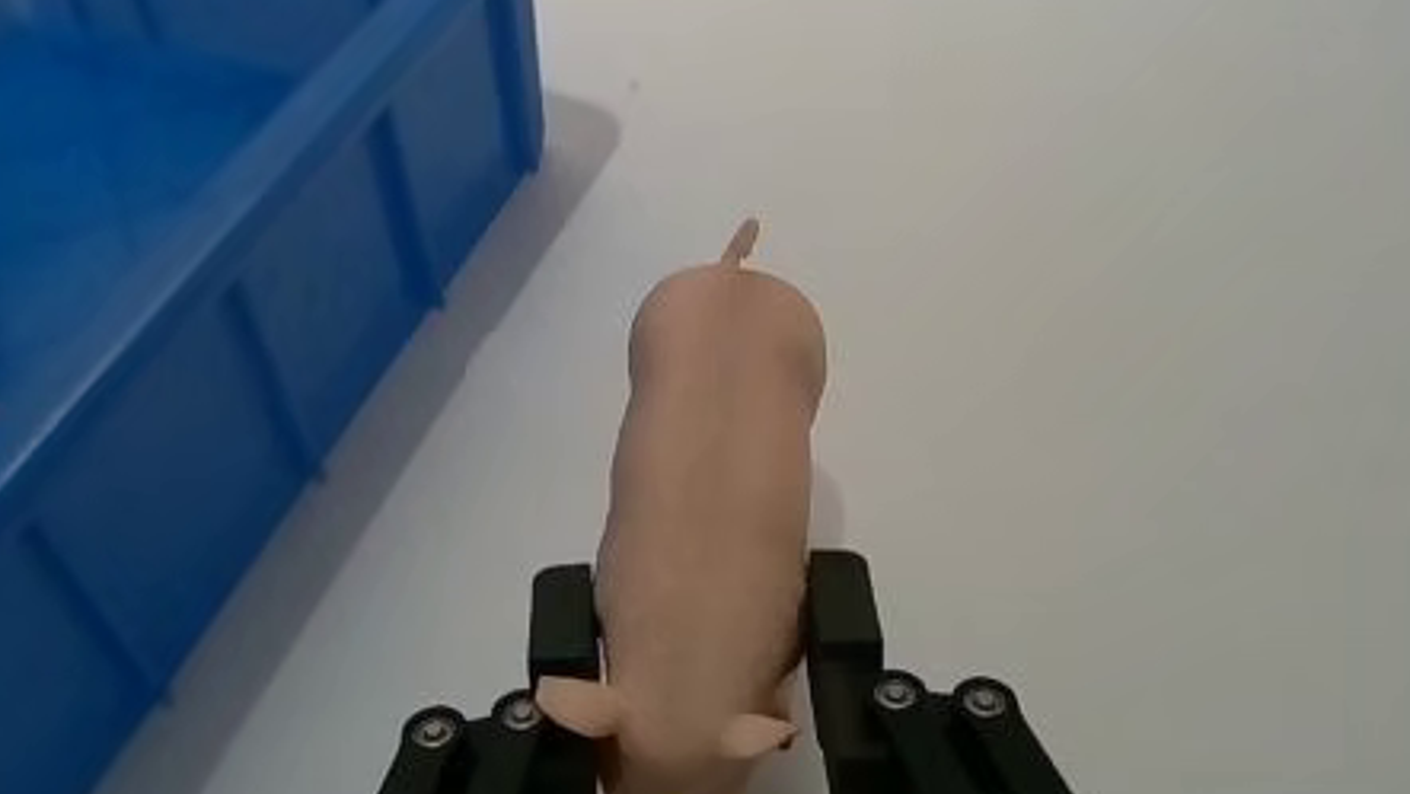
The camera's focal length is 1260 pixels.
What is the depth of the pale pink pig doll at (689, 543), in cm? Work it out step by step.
Physical size ≈ 2.7 cm
Edges: (604, 536), (804, 553)
Size in the image = √((804 - 604)² + (553 - 536)²) = 201 px
Distance from the camera = focal length × physical size / size in the image = 1260 × 2.7 / 201 = 16.9 cm
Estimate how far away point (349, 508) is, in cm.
23.1
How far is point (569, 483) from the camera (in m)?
0.235
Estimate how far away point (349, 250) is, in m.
0.224
